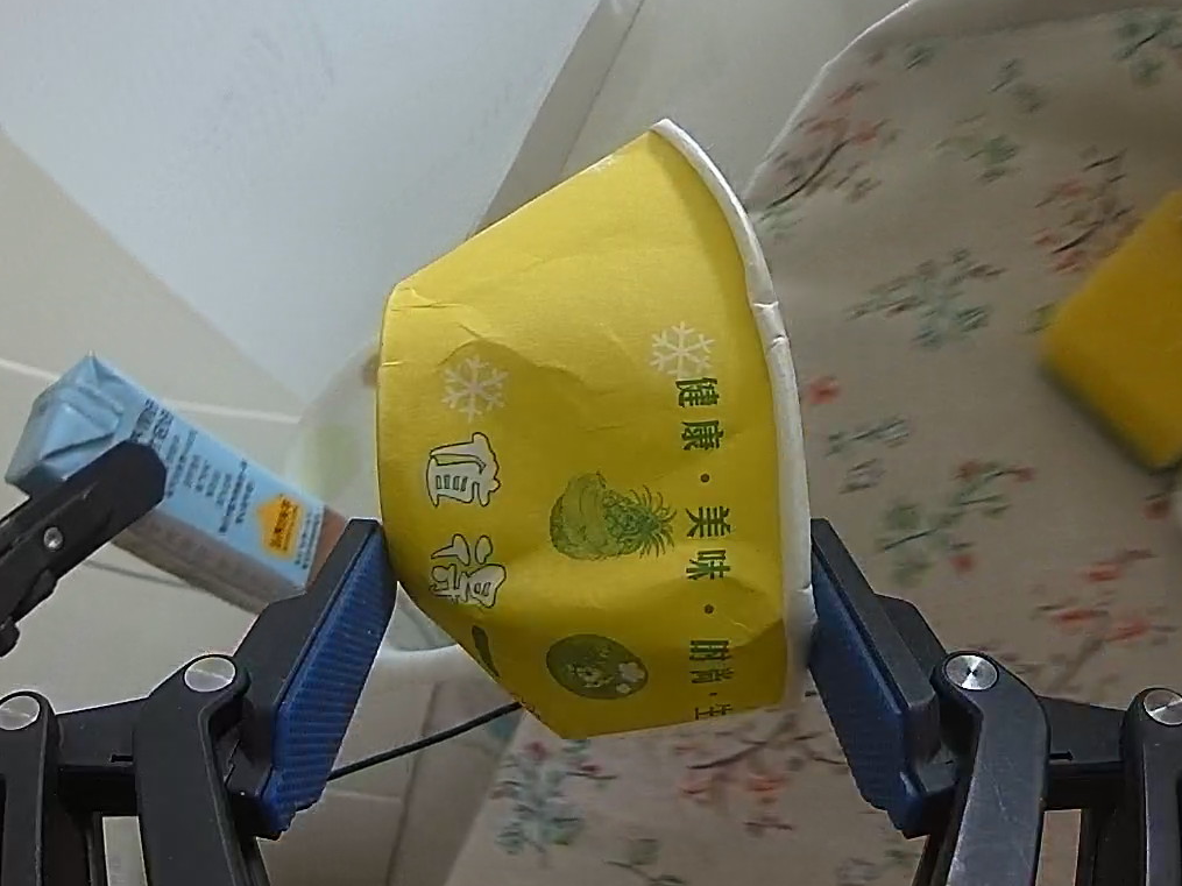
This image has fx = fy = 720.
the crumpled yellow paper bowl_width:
6.7 cm
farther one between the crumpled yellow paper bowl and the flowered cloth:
The flowered cloth
